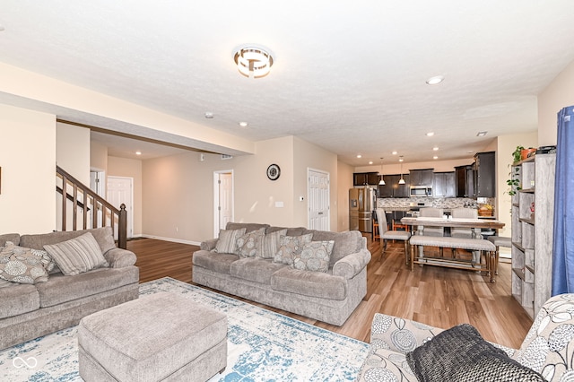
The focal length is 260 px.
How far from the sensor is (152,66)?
2.54m

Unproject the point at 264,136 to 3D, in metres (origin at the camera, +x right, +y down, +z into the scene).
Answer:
(-0.49, -1.16, 5.46)

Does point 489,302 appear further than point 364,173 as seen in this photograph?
No

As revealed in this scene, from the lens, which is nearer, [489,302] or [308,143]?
[489,302]

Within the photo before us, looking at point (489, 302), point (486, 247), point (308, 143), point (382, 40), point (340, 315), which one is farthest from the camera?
point (308, 143)

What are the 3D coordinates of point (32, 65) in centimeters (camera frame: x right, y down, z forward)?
(-255, -125, 256)

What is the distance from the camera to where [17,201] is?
3.09 m

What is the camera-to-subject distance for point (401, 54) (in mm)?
2344

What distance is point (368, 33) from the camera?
6.71 feet

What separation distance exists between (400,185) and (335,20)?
858 cm

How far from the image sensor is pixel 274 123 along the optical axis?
14.7 feet

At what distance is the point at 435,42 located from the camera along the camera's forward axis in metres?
2.16

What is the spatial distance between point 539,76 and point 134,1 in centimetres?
392

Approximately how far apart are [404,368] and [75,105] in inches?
158

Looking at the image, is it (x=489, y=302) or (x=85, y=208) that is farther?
(x=85, y=208)

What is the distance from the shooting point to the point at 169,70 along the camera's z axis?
262 cm

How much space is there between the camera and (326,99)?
11.2ft

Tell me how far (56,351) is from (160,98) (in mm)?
2862

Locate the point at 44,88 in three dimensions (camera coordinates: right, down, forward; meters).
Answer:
(-2.65, -1.12, 2.78)

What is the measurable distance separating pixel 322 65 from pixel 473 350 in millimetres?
2471

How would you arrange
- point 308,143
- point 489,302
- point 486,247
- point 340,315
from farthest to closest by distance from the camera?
1. point 308,143
2. point 486,247
3. point 489,302
4. point 340,315

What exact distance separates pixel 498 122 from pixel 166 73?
17.4ft

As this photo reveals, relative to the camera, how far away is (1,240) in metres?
2.68
